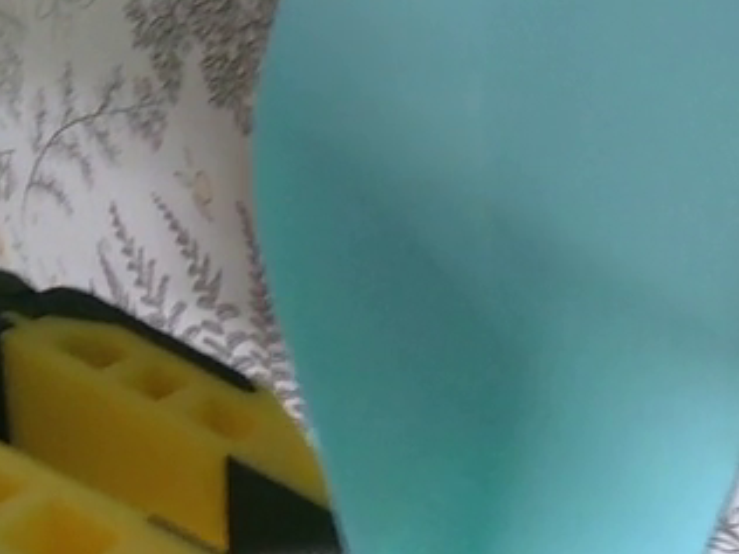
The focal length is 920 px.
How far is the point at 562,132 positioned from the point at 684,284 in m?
0.03

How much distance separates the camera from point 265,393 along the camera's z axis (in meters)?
0.15

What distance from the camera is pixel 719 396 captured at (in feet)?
0.38

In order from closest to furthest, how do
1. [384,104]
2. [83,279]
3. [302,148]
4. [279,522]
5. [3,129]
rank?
[279,522] < [384,104] < [302,148] < [83,279] < [3,129]

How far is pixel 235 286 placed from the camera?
0.22 meters

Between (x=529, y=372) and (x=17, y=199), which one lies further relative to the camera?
(x=17, y=199)

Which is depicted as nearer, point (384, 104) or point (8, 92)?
point (384, 104)

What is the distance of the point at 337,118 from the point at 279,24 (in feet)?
0.08

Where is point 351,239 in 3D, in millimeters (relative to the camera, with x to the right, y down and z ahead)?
(-3, -7, 175)

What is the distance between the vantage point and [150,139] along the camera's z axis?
0.24m

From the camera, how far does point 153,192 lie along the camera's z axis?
9.59 inches

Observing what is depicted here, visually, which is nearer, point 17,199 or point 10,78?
point 10,78

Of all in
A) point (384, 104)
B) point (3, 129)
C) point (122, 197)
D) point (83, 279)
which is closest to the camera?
point (384, 104)

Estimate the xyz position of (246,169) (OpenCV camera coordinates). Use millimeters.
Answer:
(-26, -23, 203)

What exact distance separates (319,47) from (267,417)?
0.07 metres

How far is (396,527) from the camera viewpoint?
178 millimetres

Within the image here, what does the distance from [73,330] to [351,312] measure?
0.05 meters

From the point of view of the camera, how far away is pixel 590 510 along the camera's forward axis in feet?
0.45

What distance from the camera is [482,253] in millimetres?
147

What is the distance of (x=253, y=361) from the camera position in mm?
220

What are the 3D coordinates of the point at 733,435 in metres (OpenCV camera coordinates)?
(0.048, 0.021, 0.115)

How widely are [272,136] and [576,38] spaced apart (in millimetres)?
80

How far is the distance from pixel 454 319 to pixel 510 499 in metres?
0.03
